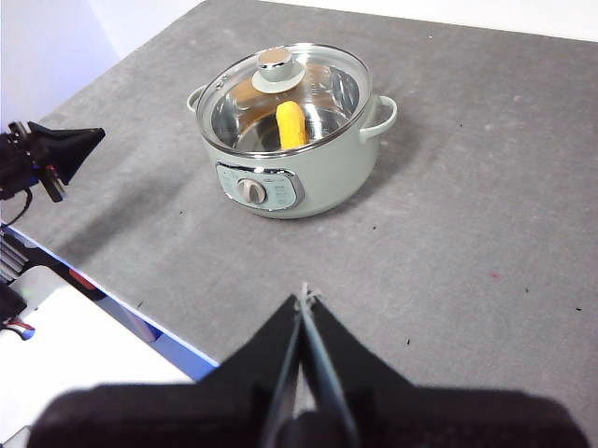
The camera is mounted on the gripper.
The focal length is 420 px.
With y growing downward, would a filter keeping objects whose y is greater than the y of the lid keep the knob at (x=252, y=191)? Yes.
Scanned at equal distance, which of the knob or the pot at (x=277, y=181) would fill more pixels of a time-of-flight sensor's image? The pot.
